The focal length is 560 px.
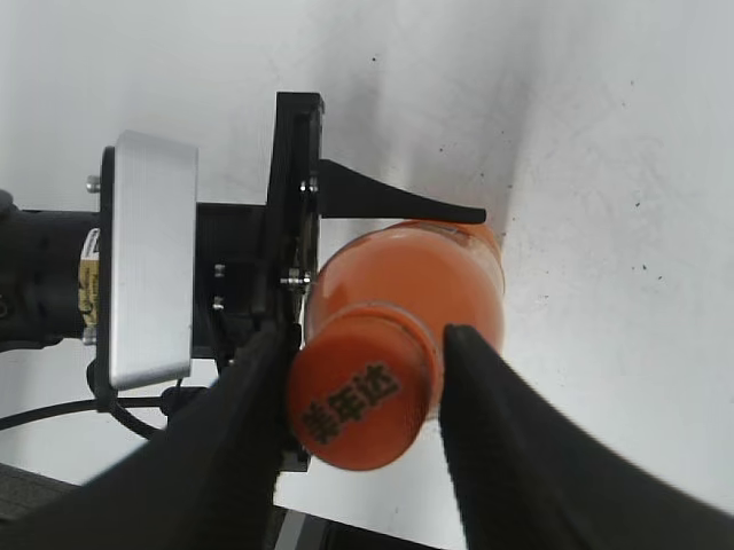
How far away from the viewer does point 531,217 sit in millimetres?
334

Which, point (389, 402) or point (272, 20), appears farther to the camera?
point (272, 20)

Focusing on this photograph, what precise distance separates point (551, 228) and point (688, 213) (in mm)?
72

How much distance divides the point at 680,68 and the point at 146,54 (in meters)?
0.333

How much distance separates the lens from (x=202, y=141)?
0.382 metres

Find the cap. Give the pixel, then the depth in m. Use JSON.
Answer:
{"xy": [366, 400], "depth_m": 0.111}

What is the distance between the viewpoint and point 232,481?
0.256 feet

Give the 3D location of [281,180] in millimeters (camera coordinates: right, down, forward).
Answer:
(-36, -30, 228)

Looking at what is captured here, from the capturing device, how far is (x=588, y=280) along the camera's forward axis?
1.079ft

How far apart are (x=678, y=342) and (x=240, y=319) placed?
0.814 ft

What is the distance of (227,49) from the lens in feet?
1.223

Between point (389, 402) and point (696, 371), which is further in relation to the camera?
point (696, 371)

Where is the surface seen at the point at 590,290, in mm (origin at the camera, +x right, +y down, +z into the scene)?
(128, 21, 329)

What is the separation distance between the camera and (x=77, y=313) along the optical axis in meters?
0.226

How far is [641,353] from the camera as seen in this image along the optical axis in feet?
1.065

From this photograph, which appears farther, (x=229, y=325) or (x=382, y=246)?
(x=229, y=325)

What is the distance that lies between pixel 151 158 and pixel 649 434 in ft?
1.010

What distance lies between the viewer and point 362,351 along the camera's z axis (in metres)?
0.111
